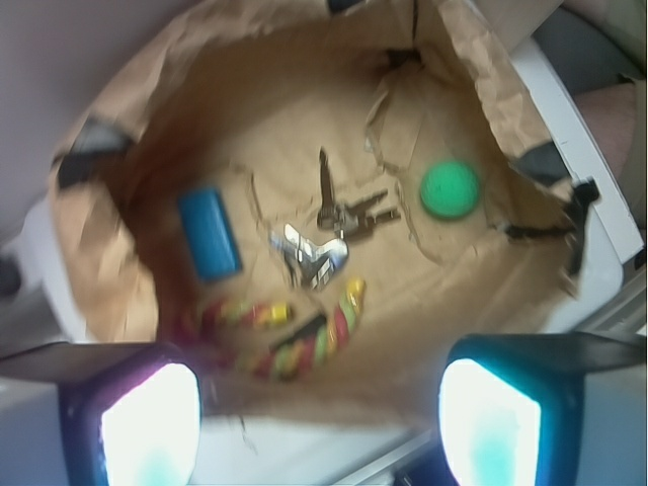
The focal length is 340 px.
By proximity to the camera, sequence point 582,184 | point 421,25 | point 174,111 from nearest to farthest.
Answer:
point 582,184
point 421,25
point 174,111

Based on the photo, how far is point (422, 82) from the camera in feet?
0.790

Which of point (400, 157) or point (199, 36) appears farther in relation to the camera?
point (400, 157)

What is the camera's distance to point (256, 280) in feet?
0.795

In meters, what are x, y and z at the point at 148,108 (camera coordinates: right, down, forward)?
(-0.075, -0.065, 0.152)

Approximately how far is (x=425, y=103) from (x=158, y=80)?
0.614ft

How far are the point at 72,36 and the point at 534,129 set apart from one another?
23.0 centimetres

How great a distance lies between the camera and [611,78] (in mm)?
421

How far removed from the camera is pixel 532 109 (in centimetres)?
14.9

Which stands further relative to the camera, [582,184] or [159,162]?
[159,162]

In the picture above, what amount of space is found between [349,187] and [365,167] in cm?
1.9

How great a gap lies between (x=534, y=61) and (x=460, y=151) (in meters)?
0.116

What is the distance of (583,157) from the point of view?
0.852ft

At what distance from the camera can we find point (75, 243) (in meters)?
0.134

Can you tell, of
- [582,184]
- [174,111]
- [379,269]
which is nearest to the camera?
[582,184]

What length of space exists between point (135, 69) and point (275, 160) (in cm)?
11.6

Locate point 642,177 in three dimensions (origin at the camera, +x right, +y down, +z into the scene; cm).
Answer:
(38.0, -8.0, 33.7)

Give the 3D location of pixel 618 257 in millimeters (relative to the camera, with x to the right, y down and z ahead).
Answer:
(251, 8, 248)

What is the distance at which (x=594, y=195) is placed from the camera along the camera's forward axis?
0.133 meters

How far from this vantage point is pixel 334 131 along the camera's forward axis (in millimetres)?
252

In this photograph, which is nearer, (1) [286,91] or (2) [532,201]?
(2) [532,201]

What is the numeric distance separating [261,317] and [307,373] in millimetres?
47

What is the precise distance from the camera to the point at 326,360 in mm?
220
